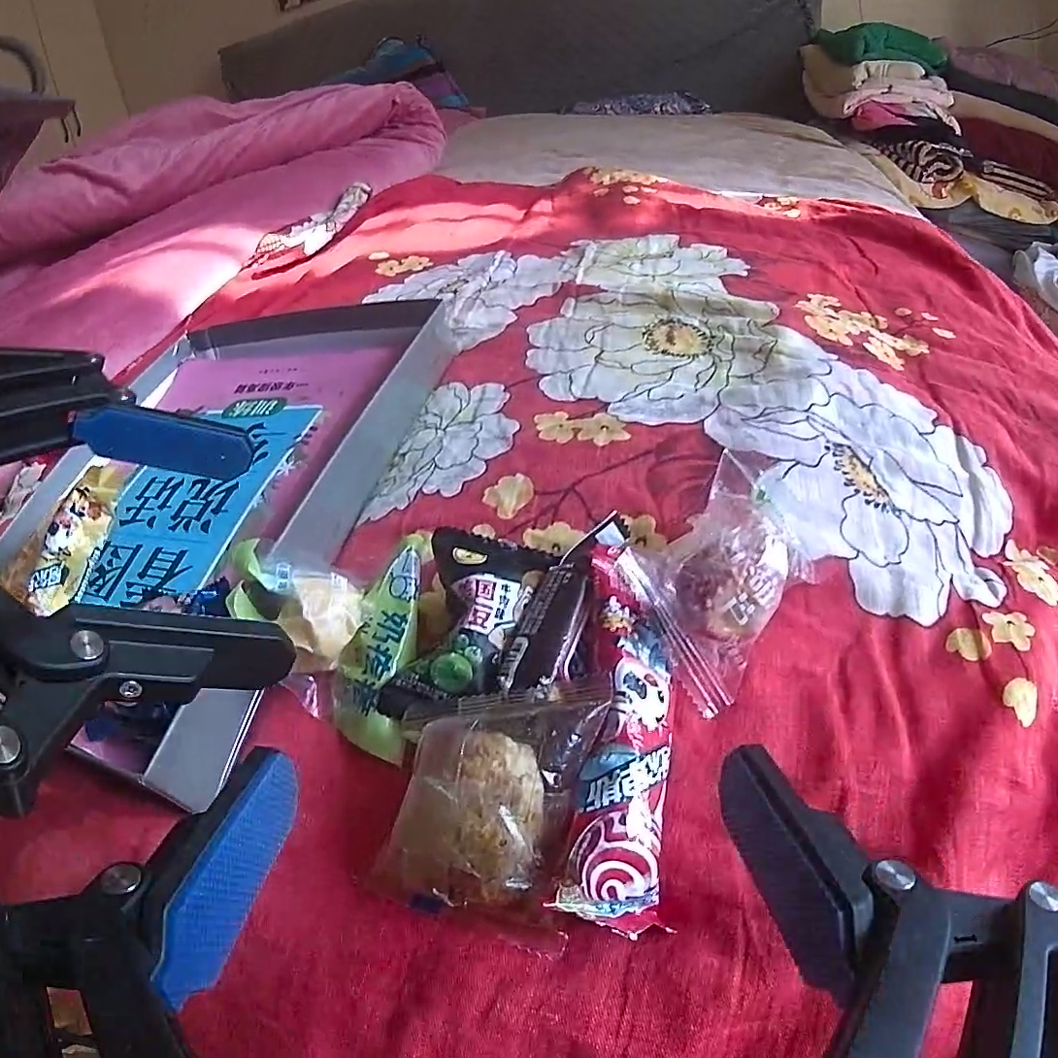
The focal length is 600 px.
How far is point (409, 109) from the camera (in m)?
0.760
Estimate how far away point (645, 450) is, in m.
0.238
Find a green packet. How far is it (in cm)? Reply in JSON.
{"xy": [380, 647], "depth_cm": 19.5}
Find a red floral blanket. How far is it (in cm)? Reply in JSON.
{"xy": [1006, 678], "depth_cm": 14.7}
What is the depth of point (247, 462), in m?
0.179
